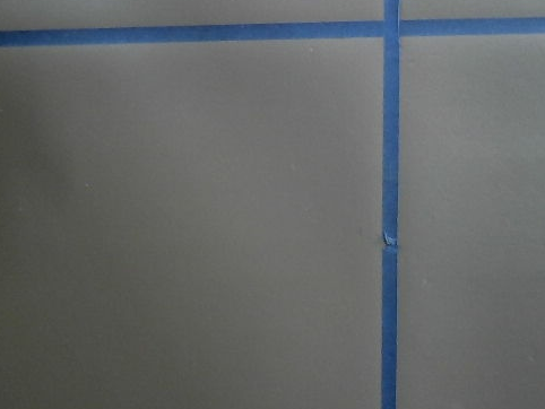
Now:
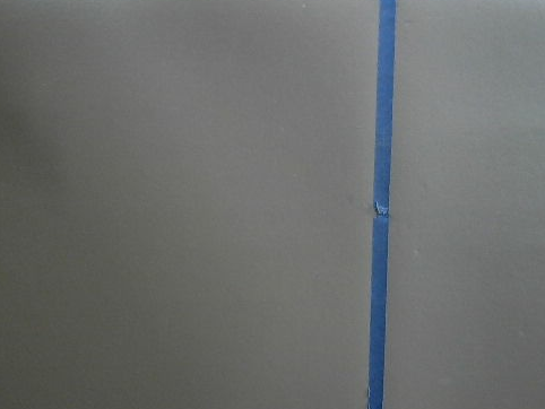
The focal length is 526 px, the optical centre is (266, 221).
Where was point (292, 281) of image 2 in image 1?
[305, 311]
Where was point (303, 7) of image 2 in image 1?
[310, 51]
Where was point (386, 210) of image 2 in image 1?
[394, 241]
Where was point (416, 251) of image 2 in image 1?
[425, 280]
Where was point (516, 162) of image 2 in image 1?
[521, 192]
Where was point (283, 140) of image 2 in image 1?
[294, 176]
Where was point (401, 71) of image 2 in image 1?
[406, 108]
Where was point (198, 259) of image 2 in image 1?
[215, 290]
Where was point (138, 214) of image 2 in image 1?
[158, 248]
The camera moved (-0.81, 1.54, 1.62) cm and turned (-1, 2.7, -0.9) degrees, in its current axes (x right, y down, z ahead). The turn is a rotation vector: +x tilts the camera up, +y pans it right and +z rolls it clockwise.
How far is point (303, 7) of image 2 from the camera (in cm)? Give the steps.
Same point in image 1: (310, 51)
Lens distortion: small
Corrected for the turn = (310, 51) rotated by (1, -2.7, 0.9) degrees = (288, 42)
Shift in y = 42 - 7 = 35 px
Pixels from centre = 42 - 221 = -179 px
Depth = (focal length * move down - pixels from centre * move ahead) / shift = (526 * 1.54 - (-179) * 1.62) / 35 = (810.04 - (-289.98)) / 35 = 1100.02 / 35 = 31.4 cm
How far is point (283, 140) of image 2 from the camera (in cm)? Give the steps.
Same point in image 1: (294, 176)
Lens distortion: small
Corrected for the turn = (294, 176) rotated by (1, -2.7, 0.9) degrees = (270, 167)
Shift in y = 167 - 140 = 27 px
Pixels from centre = 167 - 221 = -54 px
Depth = (focal length * move down - pixels from centre * move ahead) / shift = (526 * 1.54 - (-54) * 1.62) / 27 = (810.04 - (-87.48)) / 27 = 897.52 / 27 = 33.2 cm
